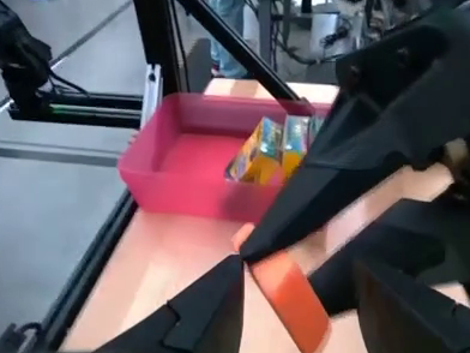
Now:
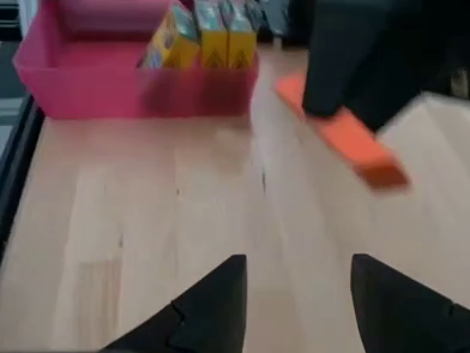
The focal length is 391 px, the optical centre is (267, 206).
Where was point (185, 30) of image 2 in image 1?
[266, 148]
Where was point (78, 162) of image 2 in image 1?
[151, 257]
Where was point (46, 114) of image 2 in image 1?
[139, 205]
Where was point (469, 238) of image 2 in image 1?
out of view
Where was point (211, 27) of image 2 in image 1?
[293, 147]
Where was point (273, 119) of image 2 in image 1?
hidden
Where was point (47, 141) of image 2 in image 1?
[133, 230]
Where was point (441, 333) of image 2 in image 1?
on the gripper
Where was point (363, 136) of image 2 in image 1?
moved
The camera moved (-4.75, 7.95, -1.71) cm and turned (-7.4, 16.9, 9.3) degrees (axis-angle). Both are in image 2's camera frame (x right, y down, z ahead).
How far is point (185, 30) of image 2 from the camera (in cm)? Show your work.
In image 1: (266, 148)
Lens distortion: small
With the camera's turn undone = (266, 148) rotated by (7.4, -16.9, -9.3) degrees = (131, 101)
Disparity in y = 101 − 30 = 71 px
Pixels from centre = 101 − 206 = -105 px
Depth = (focal length × move down − pixels from centre × move ahead) / disparity = (391 × 7.95 − (-105) × (-1.71)) / 71 = (3108.45 − 179.55) / 71 = 2928.9 / 71 = 41.3 cm
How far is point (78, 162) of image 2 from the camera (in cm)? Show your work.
In image 1: (151, 257)
Lens distortion: small
With the camera's turn undone = (151, 257) rotated by (7.4, -16.9, -9.3) degrees = (19, 240)
Disparity in y = 240 − 162 = 78 px
Pixels from centre = 240 − 206 = 34 px
Depth = (focal length × move down − pixels from centre × move ahead) / disparity = (391 × 7.95 − 34 × (-1.71)) / 78 = (3108.45 − (-58.14)) / 78 = 3166.59 / 78 = 40.6 cm
